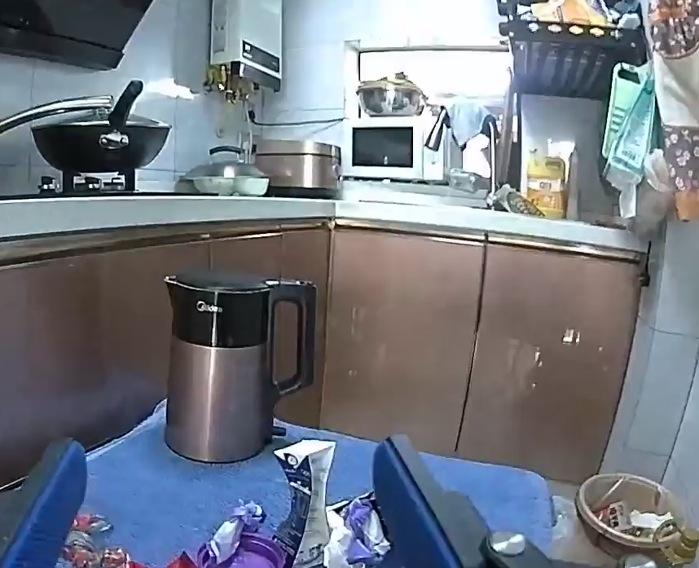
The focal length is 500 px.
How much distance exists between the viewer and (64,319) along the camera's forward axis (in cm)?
59.9

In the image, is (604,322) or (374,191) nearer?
(604,322)

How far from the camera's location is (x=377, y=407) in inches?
58.97

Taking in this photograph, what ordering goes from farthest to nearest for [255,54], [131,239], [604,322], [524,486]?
1. [255,54]
2. [604,322]
3. [131,239]
4. [524,486]

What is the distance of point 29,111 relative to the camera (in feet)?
2.029

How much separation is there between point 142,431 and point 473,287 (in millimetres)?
963

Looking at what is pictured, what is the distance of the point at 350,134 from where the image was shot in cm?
196.8

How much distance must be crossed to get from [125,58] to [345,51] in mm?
957

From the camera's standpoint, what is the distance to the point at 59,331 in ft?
1.939

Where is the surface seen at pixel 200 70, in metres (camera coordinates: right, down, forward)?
(-0.506, -0.789, 1.656)

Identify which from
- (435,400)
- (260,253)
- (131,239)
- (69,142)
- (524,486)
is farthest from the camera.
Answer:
(435,400)

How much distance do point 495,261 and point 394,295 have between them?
30.7 cm

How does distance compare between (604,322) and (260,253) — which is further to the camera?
(604,322)

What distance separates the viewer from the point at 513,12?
48.92 inches

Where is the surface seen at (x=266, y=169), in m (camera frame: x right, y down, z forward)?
(-0.290, -0.419, 1.774)

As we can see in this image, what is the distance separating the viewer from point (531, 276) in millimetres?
1296

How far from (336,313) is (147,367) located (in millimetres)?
786

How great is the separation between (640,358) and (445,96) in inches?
49.28

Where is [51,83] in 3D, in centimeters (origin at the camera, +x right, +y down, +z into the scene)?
(-74.4, -54.6, 106.6)

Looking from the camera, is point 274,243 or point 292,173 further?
point 292,173

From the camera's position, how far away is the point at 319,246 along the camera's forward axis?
1.411m

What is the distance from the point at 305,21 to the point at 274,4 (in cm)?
18.9

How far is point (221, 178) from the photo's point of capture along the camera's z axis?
61.06 inches
